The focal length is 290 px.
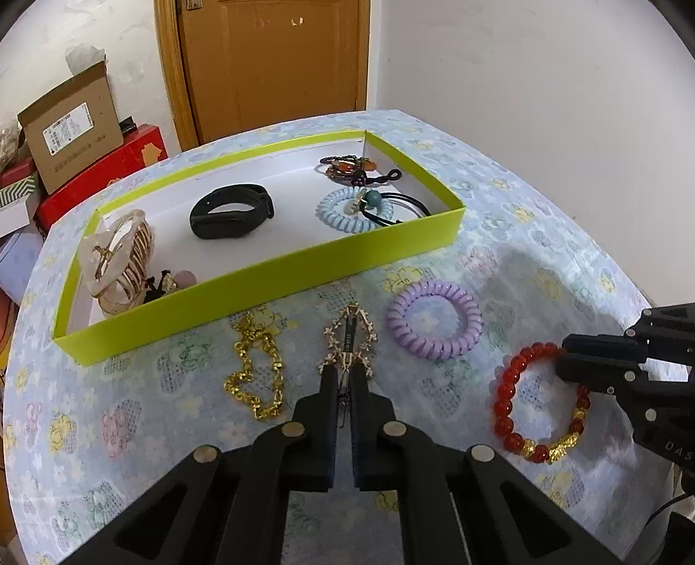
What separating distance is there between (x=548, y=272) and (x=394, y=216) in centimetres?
13.1

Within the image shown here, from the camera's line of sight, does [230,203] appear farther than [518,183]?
No

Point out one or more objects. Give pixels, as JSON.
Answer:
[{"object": "wooden door", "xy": [272, 50]}, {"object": "red bead bracelet", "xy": [508, 388]}, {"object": "purple coil tie", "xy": [434, 326]}, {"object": "black band", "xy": [230, 210]}, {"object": "gold chain", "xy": [253, 374]}, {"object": "blue coil tie", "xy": [353, 210]}]

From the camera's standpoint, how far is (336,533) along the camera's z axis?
0.082 metres

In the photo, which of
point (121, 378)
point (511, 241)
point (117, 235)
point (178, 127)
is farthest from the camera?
point (178, 127)

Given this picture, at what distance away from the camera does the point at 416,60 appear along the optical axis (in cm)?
97.7

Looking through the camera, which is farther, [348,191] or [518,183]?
[518,183]

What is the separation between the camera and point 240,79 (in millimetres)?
728

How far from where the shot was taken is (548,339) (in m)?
0.144

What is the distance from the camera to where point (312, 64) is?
0.886m

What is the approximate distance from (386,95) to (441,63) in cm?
36.3

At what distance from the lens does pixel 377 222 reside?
0.617 ft

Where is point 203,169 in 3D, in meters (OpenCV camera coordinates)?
(-0.128, -0.103, 0.218)

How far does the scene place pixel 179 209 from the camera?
0.220 m

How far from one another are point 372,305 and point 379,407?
0.076m

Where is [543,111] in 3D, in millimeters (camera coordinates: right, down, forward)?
(747, -665, 749)

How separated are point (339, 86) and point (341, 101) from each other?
7.8cm

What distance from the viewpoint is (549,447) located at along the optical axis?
10.0 cm
